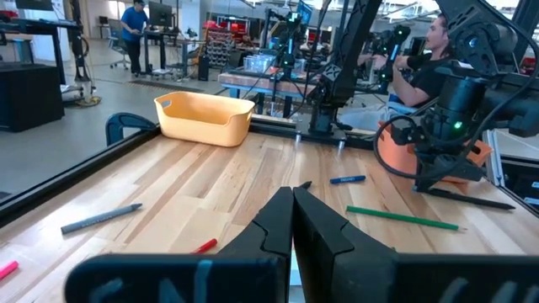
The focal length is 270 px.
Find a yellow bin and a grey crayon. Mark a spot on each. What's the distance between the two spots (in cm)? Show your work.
Yellow bin: at (195, 108), depth ~ 68.3 cm
Grey crayon: at (120, 211), depth ~ 33.9 cm
Difference in the image plane ~ 18.5 cm
Depth difference = 68.3 - 33.9 = 34.4 cm
Total distance = sqrt(difference in the image plane**2 + depth difference**2) = sqrt(18.5**2 + 34.4**2) = 39.1 cm
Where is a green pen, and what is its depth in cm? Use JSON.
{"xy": [356, 209], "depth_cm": 40.7}
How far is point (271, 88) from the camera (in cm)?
171.4
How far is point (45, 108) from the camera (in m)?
2.868
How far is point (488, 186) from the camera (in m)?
0.551
